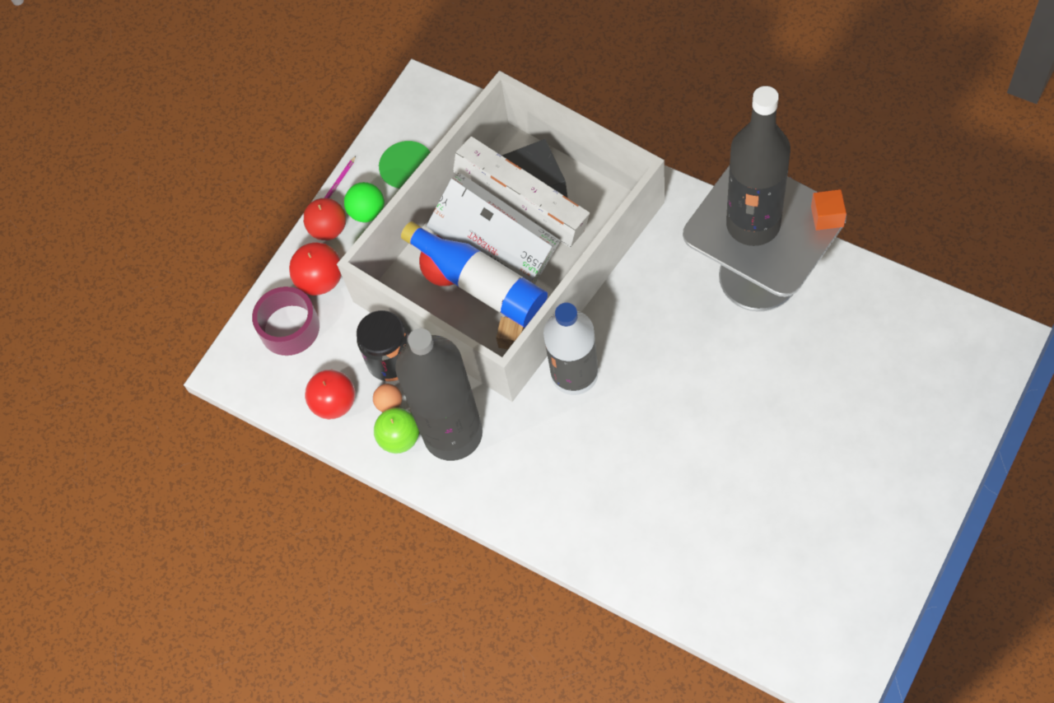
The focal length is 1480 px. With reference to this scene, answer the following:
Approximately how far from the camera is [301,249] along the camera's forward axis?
2.22 meters

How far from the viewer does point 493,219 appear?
2.14 metres

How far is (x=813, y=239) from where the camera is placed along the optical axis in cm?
205.1

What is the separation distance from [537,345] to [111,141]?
69.60 inches

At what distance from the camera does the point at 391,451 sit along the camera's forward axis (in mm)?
2106

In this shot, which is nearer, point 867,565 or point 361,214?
point 867,565

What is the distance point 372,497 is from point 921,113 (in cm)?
149.2

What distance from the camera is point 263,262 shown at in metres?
3.32

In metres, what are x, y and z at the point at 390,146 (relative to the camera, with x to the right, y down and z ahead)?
(-0.217, -0.327, 2.363)

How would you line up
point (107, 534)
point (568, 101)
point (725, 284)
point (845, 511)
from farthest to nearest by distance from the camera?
point (568, 101) > point (107, 534) > point (725, 284) > point (845, 511)

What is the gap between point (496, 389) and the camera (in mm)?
2158

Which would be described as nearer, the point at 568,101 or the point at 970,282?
the point at 970,282

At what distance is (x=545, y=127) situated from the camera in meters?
2.30

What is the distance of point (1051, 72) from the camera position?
3.28 meters

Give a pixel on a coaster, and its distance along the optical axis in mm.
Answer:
(401, 162), 2348 mm

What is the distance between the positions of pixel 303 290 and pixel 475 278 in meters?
0.29

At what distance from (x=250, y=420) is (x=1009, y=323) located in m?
1.11

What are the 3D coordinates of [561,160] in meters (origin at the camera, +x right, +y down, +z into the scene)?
(0.054, -0.299, 2.324)

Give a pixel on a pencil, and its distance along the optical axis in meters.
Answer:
[340,178], 2.340 meters
